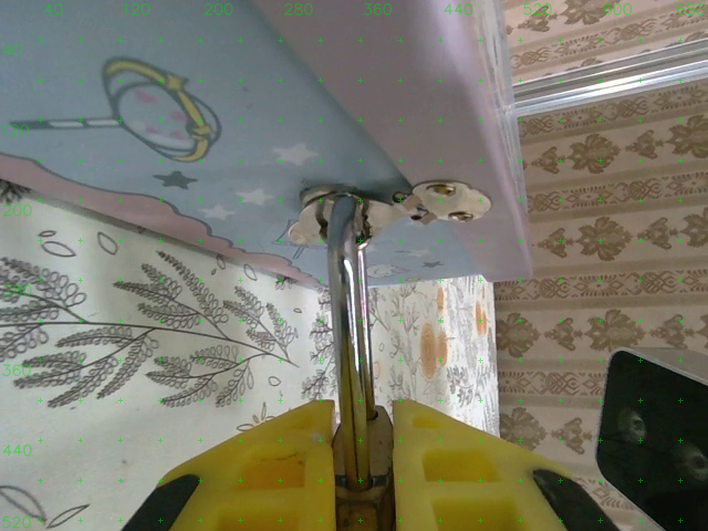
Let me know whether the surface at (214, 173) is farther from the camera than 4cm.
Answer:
Yes
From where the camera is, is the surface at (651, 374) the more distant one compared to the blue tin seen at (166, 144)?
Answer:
Yes
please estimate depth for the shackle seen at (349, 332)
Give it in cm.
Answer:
6.8cm
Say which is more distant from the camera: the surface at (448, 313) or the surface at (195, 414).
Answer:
The surface at (448, 313)
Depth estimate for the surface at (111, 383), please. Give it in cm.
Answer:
9.0cm
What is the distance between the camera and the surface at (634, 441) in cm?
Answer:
11.9cm
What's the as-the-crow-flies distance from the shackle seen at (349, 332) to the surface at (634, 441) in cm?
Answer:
10.1cm
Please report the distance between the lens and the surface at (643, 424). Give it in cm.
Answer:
11.7cm
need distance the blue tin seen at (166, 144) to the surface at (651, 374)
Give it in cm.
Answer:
12.8cm
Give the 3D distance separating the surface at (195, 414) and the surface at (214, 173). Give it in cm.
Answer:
7.0cm
